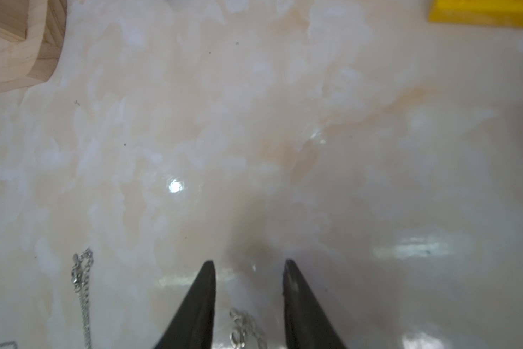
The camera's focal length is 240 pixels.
- Tell me the horizontal and vertical moves to align the end effector with the light-wood jewelry display stand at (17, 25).
A: 14 centimetres right; 8 centimetres down
B: 14 centimetres left; 8 centimetres down
C: 14 centimetres right; 8 centimetres up
D: 14 centimetres left; 8 centimetres up
- D
- Distance from the jaw tips to the light-wood jewelry display stand along the approach axis?
A: 10 centimetres
B: 5 centimetres
C: 19 centimetres
D: 2 centimetres
- A
